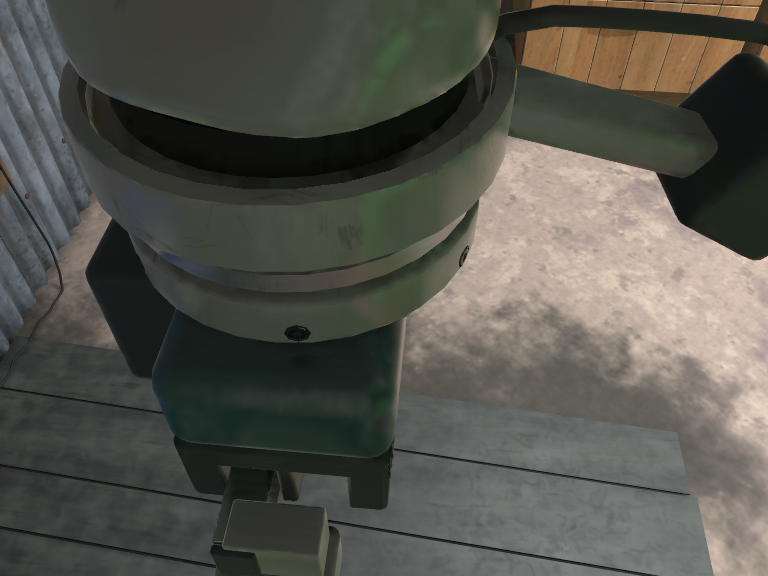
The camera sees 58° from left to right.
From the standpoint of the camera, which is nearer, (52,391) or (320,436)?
(320,436)

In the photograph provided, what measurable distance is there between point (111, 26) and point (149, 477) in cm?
144.0

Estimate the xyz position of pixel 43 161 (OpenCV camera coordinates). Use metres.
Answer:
(-0.841, -0.312, 1.709)

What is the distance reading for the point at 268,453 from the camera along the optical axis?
12.1cm

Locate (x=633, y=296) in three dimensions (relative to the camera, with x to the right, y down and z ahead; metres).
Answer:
(0.619, 0.021, 1.717)

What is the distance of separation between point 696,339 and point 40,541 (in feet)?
4.807

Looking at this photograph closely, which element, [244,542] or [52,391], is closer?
[244,542]

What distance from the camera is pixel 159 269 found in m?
0.109

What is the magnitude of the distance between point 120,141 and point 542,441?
4.713ft

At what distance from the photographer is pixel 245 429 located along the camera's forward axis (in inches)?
4.48

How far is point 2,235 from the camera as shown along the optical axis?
1577 millimetres

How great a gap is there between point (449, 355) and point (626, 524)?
1.673ft

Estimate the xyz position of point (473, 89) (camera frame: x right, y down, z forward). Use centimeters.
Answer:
(1.4, -3.2, 11.0)

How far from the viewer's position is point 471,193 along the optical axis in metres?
0.100

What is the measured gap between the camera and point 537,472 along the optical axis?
140.4cm

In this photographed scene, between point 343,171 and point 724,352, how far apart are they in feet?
5.617

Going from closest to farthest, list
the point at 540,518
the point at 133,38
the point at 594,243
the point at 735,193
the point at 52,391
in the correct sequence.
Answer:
1. the point at 133,38
2. the point at 735,193
3. the point at 540,518
4. the point at 52,391
5. the point at 594,243

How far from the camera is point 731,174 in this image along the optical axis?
0.111 metres

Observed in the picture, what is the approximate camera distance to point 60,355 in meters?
1.591

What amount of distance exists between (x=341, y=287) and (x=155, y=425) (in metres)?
1.476

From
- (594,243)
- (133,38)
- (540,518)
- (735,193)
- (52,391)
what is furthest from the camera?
(594,243)

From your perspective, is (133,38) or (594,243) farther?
(594,243)

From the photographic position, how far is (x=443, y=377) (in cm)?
155.7
